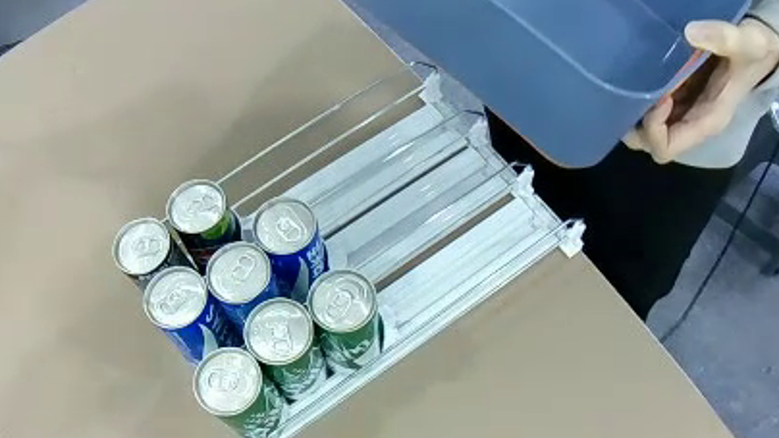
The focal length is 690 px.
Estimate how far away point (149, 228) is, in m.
0.56
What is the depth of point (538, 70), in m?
0.40
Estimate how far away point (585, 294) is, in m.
0.66
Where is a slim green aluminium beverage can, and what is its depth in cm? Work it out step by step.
Position in the image: (342, 303)
Edges: (318, 328), (377, 309)
Span in the image = sqrt((377 - 318)**2 + (328 - 309)**2) = 62 px
Actual span ~ 4.6 cm
Distance = focal length * actual span / span in the image = 690 * 4.6 / 62 = 51.2 cm
